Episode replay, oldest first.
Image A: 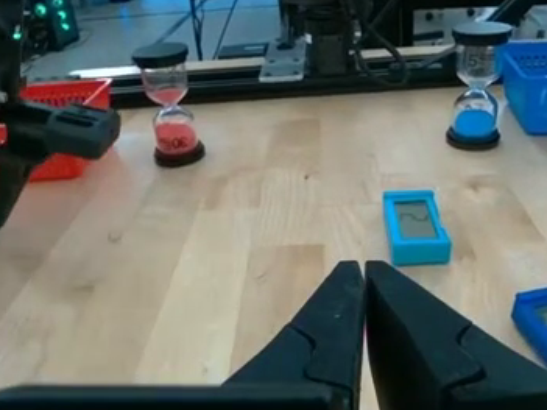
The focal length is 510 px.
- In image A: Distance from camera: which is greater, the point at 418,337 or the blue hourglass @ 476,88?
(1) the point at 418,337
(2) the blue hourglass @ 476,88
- 2
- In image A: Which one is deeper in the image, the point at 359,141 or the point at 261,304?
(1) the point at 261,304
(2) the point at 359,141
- 2
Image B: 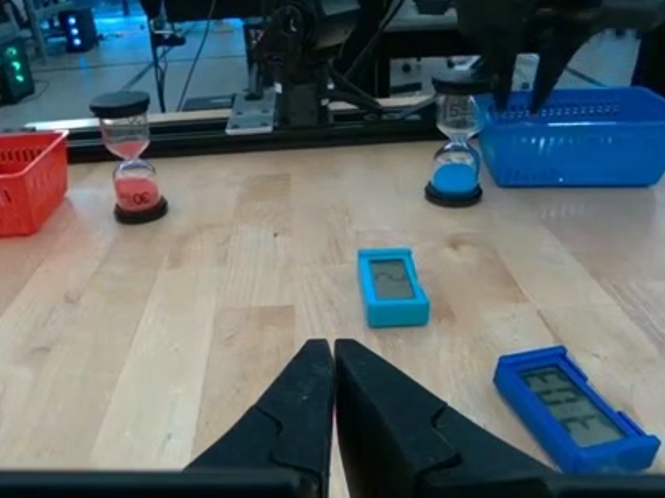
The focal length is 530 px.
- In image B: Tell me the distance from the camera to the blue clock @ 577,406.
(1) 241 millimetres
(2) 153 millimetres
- 1
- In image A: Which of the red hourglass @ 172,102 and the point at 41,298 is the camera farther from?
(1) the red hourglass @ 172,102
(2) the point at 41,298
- 1
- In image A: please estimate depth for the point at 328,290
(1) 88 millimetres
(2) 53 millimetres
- 1
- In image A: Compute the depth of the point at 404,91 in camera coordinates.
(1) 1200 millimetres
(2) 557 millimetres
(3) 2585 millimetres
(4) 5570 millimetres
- 2
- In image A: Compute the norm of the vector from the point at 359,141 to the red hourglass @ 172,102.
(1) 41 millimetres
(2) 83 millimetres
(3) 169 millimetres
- 3
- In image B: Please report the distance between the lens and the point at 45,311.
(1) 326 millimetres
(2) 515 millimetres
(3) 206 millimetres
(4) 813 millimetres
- 1
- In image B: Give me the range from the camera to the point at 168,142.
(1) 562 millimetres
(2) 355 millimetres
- 1
